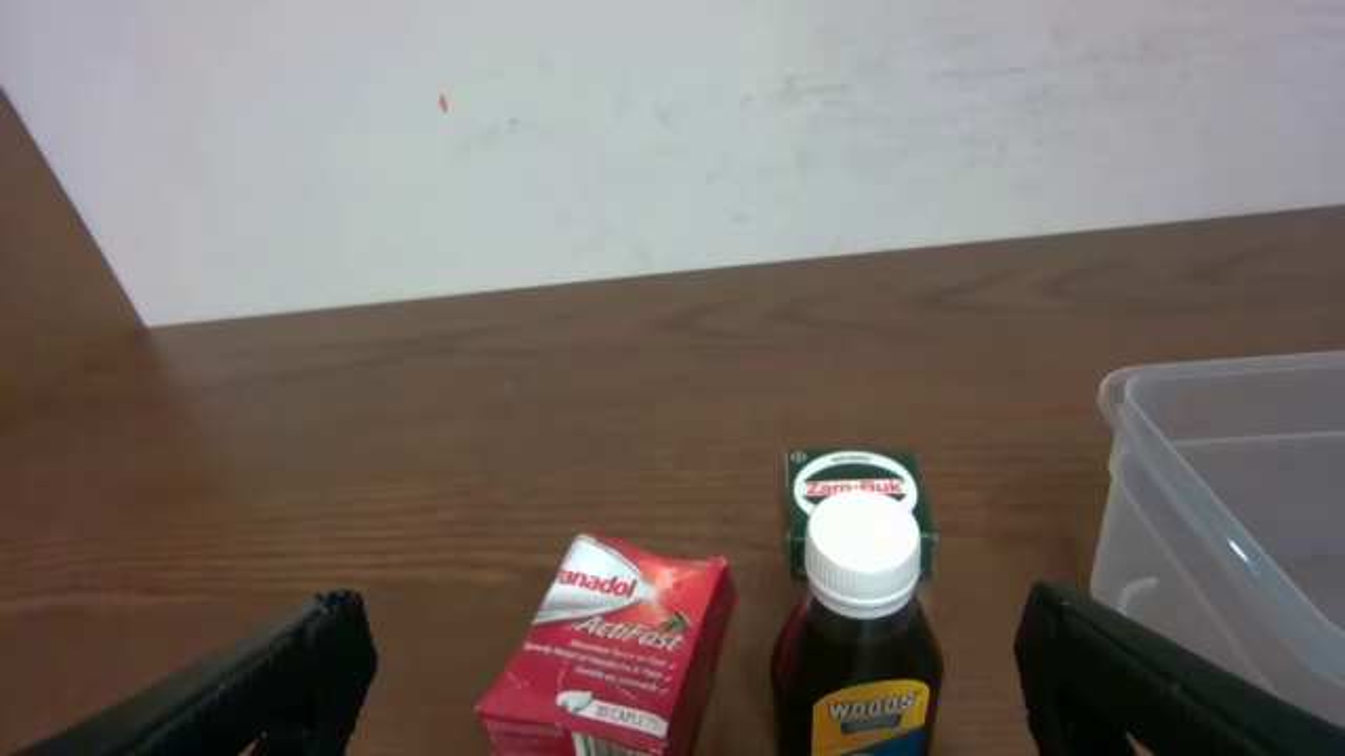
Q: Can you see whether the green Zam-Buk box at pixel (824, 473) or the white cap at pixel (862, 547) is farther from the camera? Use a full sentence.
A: Measured from the camera, the farther of the green Zam-Buk box at pixel (824, 473) and the white cap at pixel (862, 547) is the green Zam-Buk box.
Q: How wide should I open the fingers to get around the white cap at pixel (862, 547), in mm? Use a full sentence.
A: The width of the white cap at pixel (862, 547) is 29 millimetres.
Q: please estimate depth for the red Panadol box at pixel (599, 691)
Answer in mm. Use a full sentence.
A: From the viewpoint of this photo, the red Panadol box at pixel (599, 691) is 235 millimetres away.
